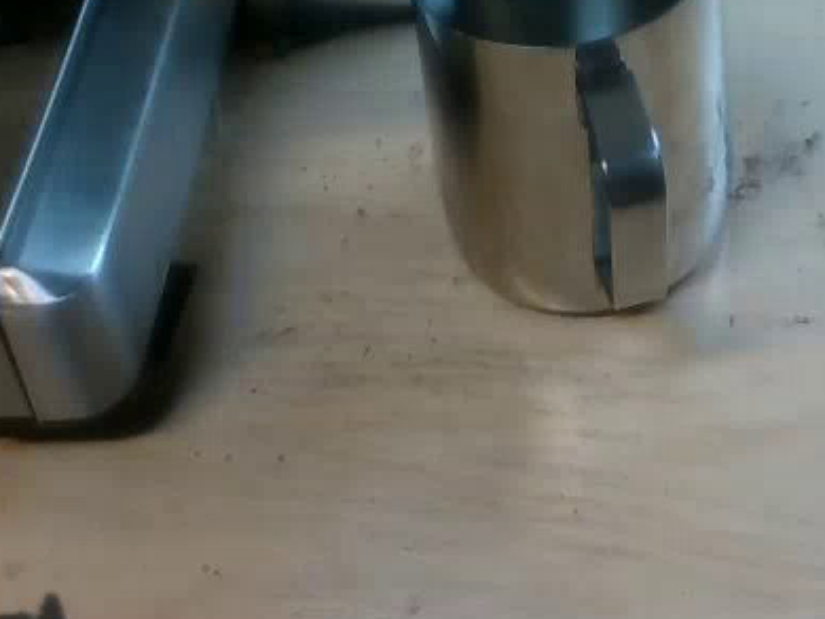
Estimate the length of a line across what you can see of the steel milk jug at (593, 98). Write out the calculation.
Actual size ≈ 7.1 cm
Opposite edges: (429, 105), (723, 93)
Size in the image = √((723 - 429)² + (105 - 93)²) = 294 px
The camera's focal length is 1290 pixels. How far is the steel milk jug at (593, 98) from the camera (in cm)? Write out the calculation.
Distance from the camera = focal length · actual size / size in the image = 1290 · 7.1 / 294 = 31.2 cm
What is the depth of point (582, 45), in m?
0.28
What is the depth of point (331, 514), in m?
0.32
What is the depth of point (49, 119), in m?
0.34
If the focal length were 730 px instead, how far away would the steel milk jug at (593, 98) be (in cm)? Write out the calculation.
Distance from the camera = focal length · actual size / size in the image = 730 · 7.1 / 294 = 17.6 cm
